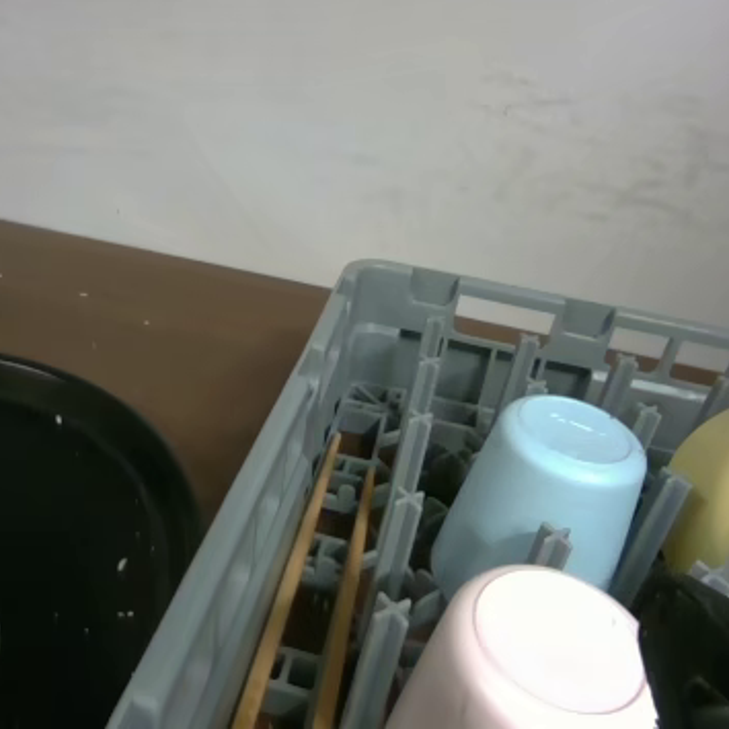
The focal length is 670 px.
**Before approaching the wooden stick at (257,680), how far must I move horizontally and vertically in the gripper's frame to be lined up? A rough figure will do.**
left: 2 centimeters and down: 14 centimeters

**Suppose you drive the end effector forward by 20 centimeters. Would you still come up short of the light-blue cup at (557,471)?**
nope

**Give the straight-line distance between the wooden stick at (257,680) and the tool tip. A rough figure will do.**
18 centimeters

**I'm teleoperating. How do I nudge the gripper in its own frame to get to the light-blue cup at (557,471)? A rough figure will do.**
right: 9 centimeters, down: 7 centimeters and forward: 13 centimeters

